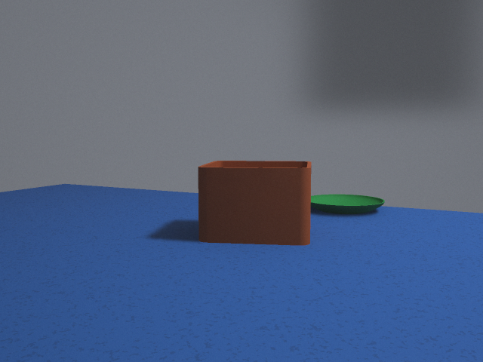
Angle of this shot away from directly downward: 84°
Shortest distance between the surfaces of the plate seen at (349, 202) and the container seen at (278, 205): 11 cm
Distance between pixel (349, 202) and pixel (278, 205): 41 cm
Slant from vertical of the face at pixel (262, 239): 0°
